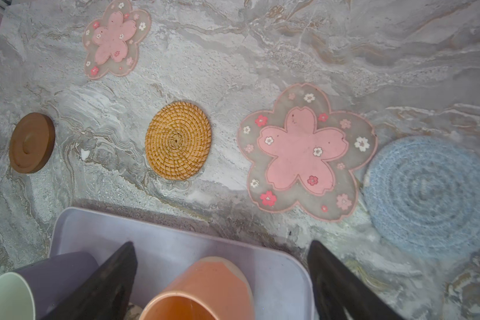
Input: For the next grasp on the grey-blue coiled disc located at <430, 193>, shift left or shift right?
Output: right
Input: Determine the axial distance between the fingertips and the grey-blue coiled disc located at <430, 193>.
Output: 91mm
